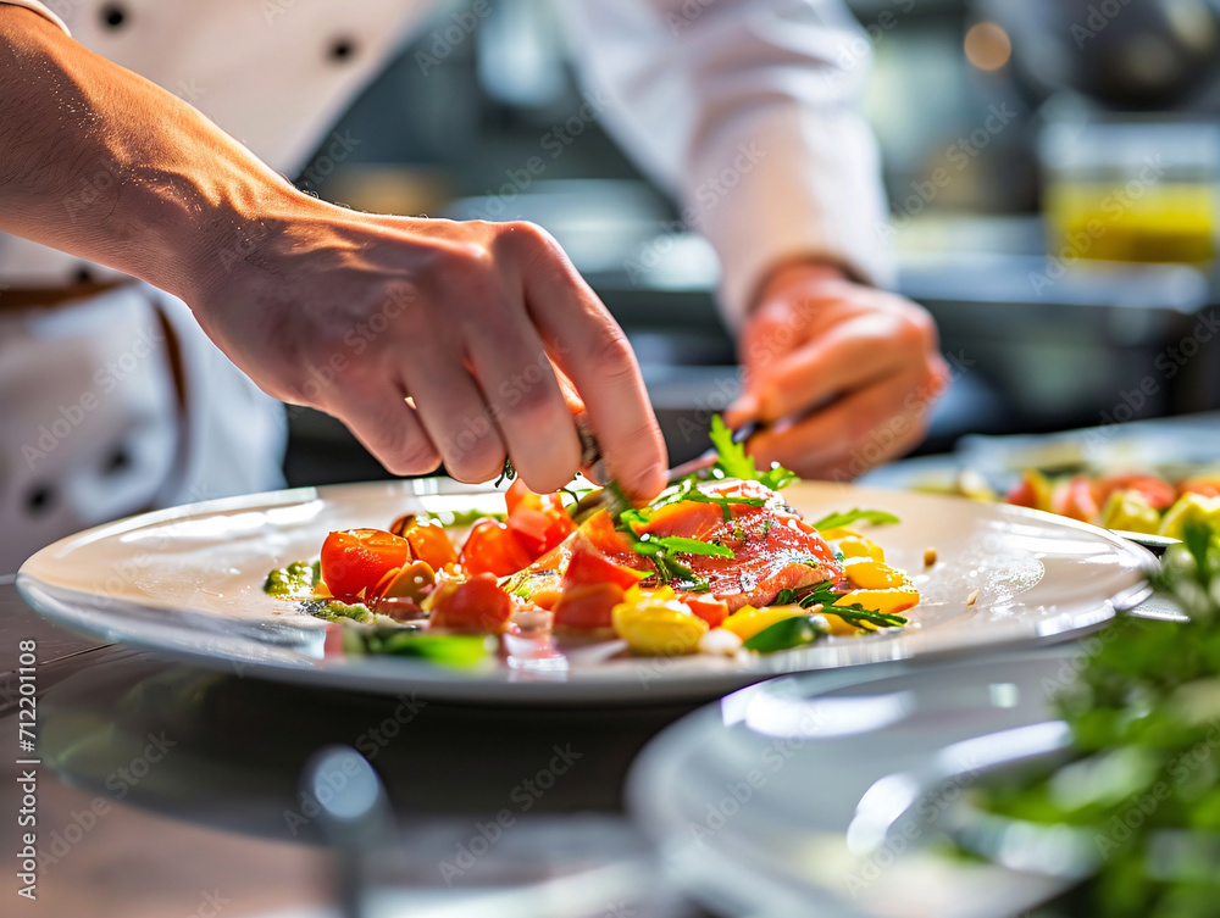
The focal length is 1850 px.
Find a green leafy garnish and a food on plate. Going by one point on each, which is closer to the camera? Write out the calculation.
Green leafy garnish: pixel (420, 645), depth ≈ 42.0 cm
Food on plate: pixel (610, 569), depth ≈ 50.4 cm
Depths: 42.0 < 50.4
Answer: green leafy garnish
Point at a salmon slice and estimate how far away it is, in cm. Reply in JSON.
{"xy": [747, 537], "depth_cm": 53.6}
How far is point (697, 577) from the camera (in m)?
0.528
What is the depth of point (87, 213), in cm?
50.4
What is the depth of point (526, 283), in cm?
47.2
